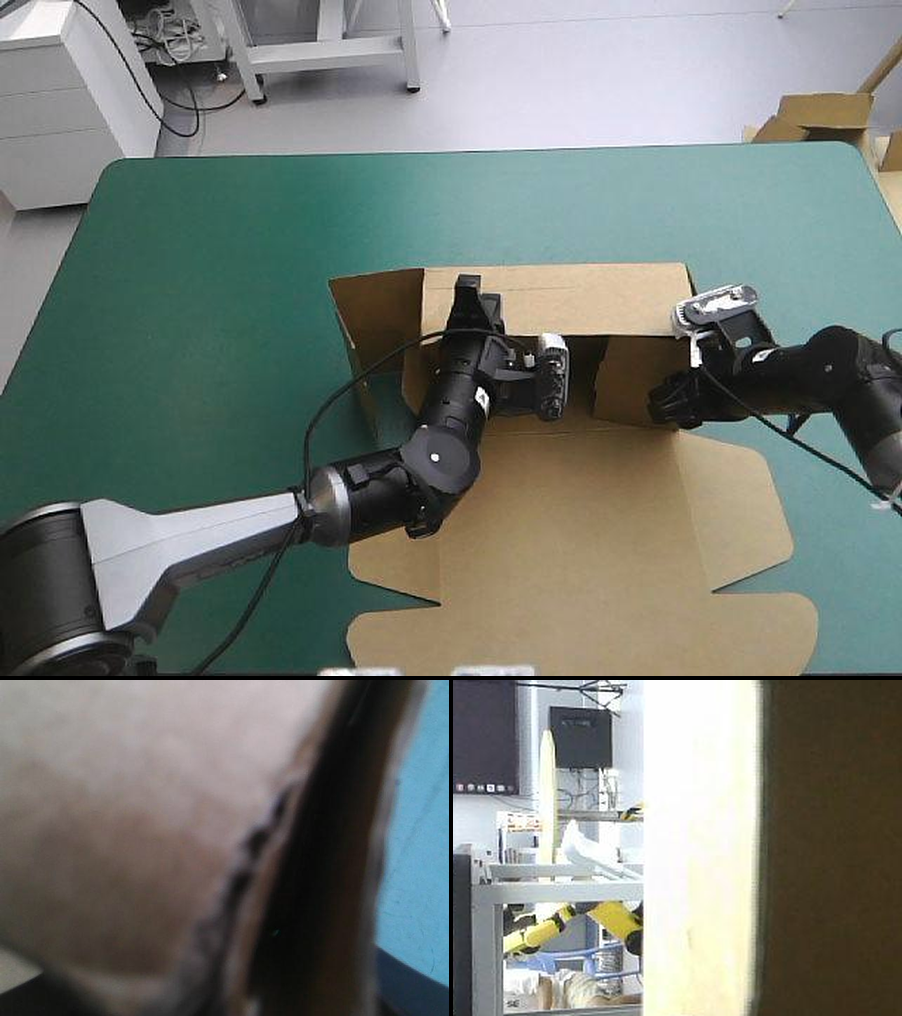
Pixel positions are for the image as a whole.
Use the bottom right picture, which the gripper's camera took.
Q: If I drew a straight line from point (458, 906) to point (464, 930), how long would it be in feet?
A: The distance from point (458, 906) to point (464, 930) is 0.1 feet.
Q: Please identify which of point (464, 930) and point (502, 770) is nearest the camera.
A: Of point (464, 930) and point (502, 770), the shallower in depth is point (464, 930).
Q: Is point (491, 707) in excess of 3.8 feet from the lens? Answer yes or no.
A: yes
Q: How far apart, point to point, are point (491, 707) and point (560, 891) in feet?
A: The distance of point (491, 707) from point (560, 891) is about 4.7 feet.
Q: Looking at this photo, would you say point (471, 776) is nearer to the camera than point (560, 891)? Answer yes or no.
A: no
